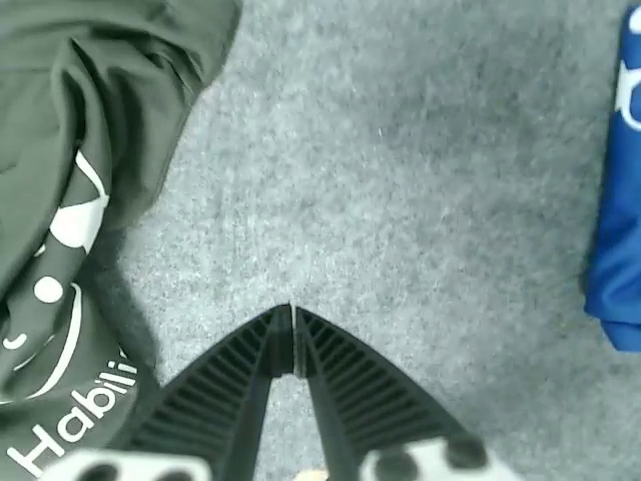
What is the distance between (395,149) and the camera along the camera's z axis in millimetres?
213

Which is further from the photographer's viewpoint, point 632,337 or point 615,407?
point 615,407

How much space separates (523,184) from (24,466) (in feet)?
0.868

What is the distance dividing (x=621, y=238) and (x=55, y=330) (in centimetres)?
25.0

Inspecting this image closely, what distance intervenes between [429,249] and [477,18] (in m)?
0.106

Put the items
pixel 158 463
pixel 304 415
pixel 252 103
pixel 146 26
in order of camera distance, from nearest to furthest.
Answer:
1. pixel 158 463
2. pixel 146 26
3. pixel 252 103
4. pixel 304 415

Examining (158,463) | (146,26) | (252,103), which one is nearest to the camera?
(158,463)

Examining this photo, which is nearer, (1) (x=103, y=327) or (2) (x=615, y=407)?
(1) (x=103, y=327)

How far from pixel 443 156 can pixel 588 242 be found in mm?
85

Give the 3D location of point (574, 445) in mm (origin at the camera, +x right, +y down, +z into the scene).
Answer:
(144, 115, 256)

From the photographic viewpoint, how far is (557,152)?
0.699 ft

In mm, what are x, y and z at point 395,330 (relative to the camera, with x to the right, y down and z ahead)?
(40, 46, 237)

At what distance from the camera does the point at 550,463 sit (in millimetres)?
259

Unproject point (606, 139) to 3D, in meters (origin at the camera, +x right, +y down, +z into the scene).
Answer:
(0.134, -0.047, 0.211)

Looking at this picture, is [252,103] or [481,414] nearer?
[252,103]

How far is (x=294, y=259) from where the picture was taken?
0.228 meters

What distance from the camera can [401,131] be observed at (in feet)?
0.692

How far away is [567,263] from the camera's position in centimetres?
22.7

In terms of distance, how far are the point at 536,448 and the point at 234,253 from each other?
20.1 centimetres

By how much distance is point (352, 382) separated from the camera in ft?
0.324

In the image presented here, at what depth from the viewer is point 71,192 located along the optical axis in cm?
17.8

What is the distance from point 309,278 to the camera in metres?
0.230

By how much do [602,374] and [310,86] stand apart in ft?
0.702
